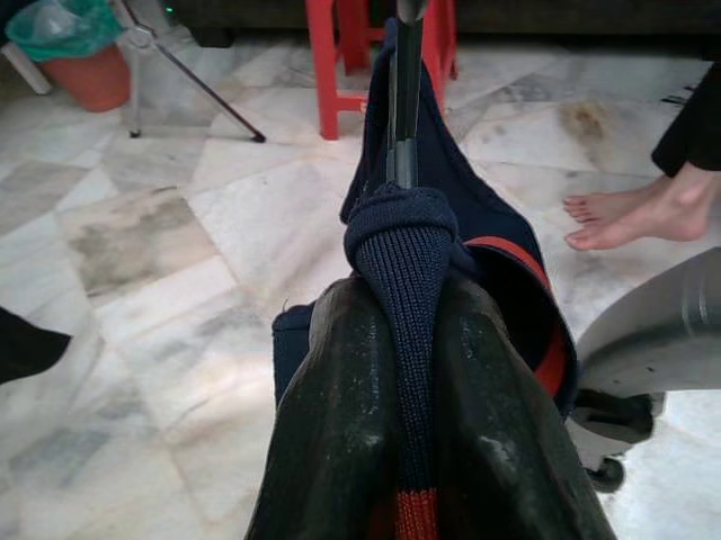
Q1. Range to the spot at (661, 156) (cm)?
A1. 89.2

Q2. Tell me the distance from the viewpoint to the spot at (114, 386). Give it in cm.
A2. 95.9

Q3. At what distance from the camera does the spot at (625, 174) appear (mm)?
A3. 1099

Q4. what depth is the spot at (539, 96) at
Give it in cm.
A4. 127.7

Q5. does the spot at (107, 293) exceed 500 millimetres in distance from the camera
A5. Yes.

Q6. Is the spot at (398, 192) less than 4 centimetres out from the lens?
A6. No.

